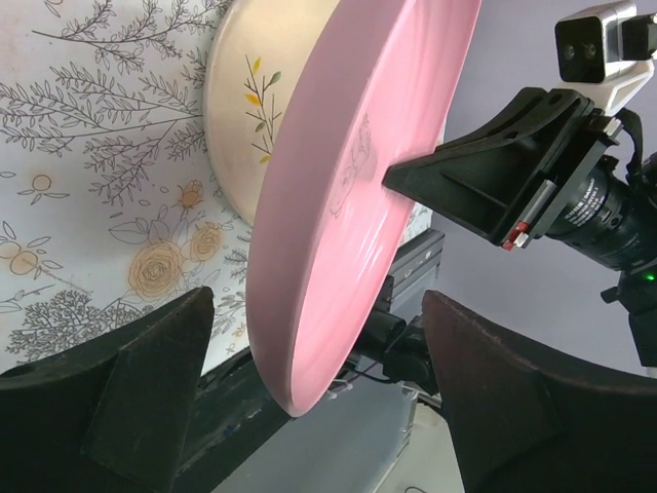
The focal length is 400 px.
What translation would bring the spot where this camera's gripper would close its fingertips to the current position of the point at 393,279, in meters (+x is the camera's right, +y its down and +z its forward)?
(0.111, 0.026, 0.457)

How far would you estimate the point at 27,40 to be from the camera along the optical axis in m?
0.180

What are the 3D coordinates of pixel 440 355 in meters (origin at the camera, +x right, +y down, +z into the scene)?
(0.039, 0.034, 0.130)

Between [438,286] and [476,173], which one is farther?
[438,286]

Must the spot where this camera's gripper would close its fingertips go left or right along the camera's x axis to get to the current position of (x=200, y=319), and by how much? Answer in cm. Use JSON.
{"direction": "left", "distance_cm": 4.0}

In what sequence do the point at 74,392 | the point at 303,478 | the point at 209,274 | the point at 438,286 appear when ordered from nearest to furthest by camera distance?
1. the point at 74,392
2. the point at 209,274
3. the point at 303,478
4. the point at 438,286

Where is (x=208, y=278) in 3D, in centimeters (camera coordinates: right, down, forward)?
(-8.5, 2.2, 30.8)

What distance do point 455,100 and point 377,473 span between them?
2.425ft

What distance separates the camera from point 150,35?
22.2cm

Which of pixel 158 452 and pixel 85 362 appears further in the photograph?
pixel 158 452

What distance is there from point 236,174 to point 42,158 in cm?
12.0

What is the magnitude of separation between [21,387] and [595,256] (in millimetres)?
335

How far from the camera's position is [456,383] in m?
0.116

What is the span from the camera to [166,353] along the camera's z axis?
0.357 ft

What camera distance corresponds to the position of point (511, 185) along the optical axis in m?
0.253

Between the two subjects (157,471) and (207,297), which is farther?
(207,297)

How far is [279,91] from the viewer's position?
0.301 meters

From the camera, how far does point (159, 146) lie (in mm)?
245

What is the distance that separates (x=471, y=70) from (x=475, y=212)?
43.3 cm

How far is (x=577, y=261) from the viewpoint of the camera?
603 millimetres

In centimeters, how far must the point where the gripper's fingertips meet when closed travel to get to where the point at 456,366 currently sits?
5.5

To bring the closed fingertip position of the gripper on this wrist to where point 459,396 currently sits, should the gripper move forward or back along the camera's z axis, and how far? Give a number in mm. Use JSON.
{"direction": "back", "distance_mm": 36}

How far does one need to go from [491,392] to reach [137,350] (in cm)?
8.2

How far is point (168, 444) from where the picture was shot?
0.363 ft

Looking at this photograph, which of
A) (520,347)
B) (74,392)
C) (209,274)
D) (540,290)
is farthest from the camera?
(540,290)

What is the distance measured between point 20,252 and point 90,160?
58 millimetres

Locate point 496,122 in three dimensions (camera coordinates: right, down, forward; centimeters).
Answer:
(11.7, -8.5, 26.7)
